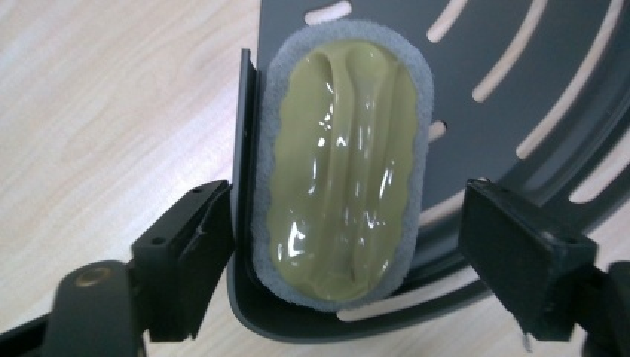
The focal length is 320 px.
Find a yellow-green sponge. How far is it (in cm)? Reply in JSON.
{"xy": [342, 167], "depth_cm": 13.1}
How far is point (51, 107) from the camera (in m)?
0.164
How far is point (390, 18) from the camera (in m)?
0.169
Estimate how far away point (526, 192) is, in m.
0.180
